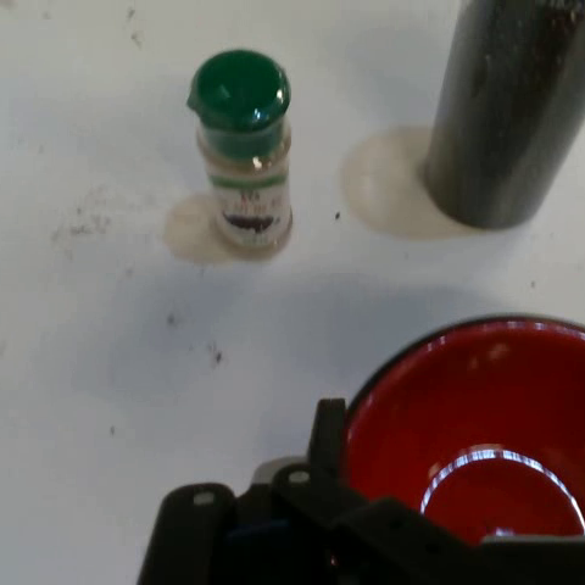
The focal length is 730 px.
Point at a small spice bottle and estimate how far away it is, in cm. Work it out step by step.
Position in the image: (243, 159)
Edges: (200, 150), (289, 149)
Size in the image = sqrt((289 - 200)^2 + (150 - 149)^2) = 89 px
Real size: about 3.6 cm
Depth = focal length * real size / size in the image = 730 * 3.6 / 89 = 29.5 cm
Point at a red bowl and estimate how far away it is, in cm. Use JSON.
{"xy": [528, 379], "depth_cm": 30.6}
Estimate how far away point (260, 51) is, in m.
0.419
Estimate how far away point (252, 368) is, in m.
0.341
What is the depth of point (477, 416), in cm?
32.0
